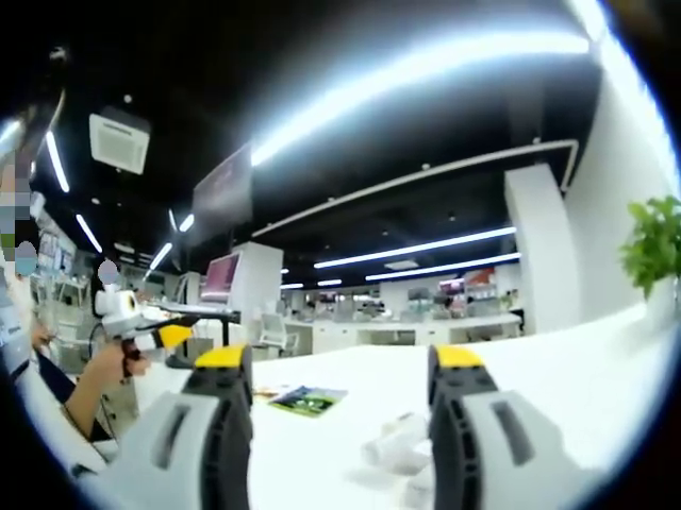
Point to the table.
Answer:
(554, 361)

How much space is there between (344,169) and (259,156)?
1192 mm

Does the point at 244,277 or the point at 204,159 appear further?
the point at 244,277

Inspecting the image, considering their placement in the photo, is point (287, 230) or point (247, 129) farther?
point (287, 230)

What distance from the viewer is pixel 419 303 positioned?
522.1 cm

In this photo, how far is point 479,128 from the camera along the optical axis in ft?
6.18

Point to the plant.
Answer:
(653, 243)

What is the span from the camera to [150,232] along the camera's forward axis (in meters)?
3.88

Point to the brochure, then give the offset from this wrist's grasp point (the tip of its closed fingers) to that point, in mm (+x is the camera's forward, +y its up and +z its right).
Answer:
(306,398), offset (272, -260, -80)

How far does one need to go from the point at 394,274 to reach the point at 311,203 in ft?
9.15

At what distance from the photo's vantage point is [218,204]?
912 mm

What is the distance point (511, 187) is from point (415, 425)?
10.130 feet

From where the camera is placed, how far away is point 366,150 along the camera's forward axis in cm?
252.8

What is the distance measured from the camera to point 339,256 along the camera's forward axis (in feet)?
17.82

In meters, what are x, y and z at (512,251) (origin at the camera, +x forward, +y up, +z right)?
(4.392, 0.021, 4.382)

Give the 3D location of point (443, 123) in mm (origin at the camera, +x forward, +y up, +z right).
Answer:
(1963, 1415, 1146)

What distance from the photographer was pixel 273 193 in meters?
3.44

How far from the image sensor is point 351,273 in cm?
539.6

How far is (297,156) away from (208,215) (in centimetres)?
198.3

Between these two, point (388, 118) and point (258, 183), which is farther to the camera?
point (258, 183)
